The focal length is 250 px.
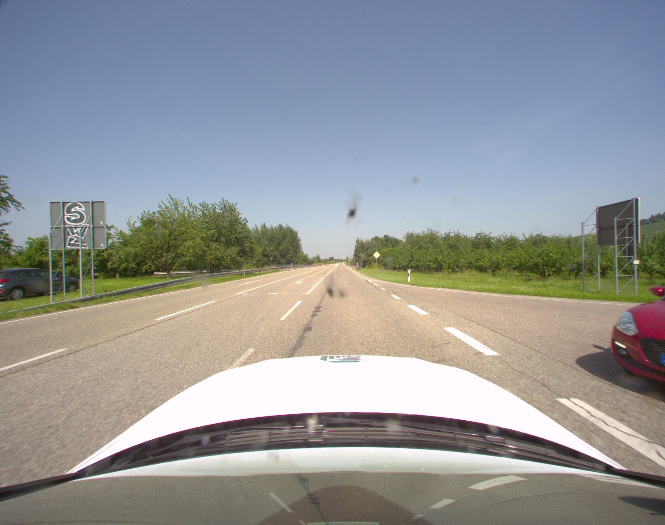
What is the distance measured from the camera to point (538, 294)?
10.9 metres

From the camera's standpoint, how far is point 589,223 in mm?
11811

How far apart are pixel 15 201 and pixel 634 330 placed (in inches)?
1198

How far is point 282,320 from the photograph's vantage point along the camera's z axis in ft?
21.5

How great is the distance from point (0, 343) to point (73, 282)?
12.9m

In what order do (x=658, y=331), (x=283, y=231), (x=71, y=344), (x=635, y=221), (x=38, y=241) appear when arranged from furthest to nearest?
(x=283, y=231) > (x=38, y=241) > (x=635, y=221) > (x=71, y=344) > (x=658, y=331)

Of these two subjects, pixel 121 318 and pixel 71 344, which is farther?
pixel 121 318

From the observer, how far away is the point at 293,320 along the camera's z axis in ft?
21.2

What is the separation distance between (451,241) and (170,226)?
58366mm

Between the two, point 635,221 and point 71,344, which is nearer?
point 71,344

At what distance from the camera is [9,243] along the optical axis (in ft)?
56.2

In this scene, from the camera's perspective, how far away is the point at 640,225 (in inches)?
384

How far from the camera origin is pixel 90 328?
19.3ft

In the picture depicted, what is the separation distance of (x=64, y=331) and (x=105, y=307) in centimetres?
379

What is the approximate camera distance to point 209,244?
1154 inches

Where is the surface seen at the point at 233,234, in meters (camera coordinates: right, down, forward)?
(-14.01, -3.56, 33.58)

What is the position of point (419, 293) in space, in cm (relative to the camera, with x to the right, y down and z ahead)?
(386, 152, 1165)

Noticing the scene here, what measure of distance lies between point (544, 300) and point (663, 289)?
22.8 ft

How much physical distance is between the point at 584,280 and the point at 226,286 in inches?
768

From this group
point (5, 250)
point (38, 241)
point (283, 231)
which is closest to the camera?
point (5, 250)

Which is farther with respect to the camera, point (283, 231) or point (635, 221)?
point (283, 231)

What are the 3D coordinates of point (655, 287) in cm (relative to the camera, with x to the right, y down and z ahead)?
(456, 38, 357)

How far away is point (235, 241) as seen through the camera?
109 ft
